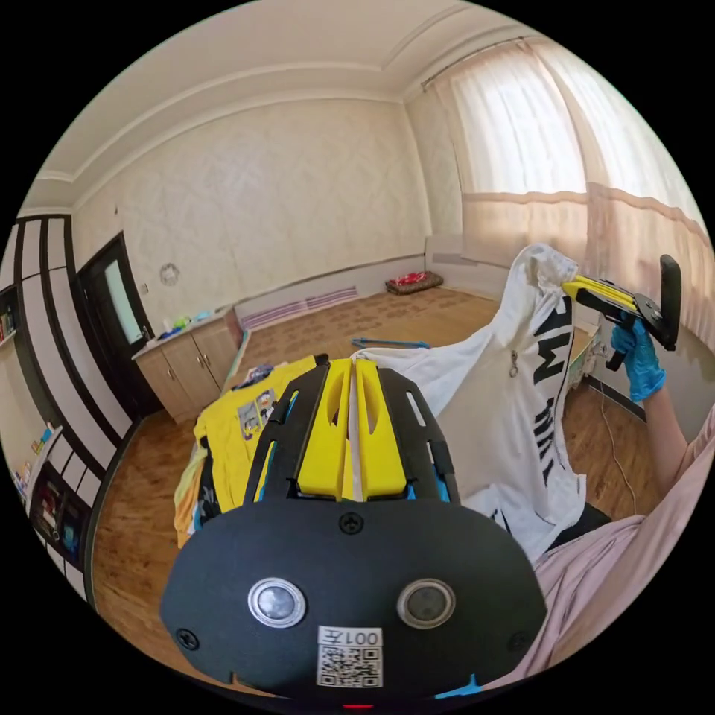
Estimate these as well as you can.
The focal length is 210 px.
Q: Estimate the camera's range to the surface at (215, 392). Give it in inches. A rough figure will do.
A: ~71in
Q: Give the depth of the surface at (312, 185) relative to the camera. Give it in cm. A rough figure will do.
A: ~159cm
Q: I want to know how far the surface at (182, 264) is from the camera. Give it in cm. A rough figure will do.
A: ~149cm
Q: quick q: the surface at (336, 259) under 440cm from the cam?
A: yes
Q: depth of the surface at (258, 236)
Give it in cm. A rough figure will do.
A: ~167cm
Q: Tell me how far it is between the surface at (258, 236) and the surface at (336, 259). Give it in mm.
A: ~827mm
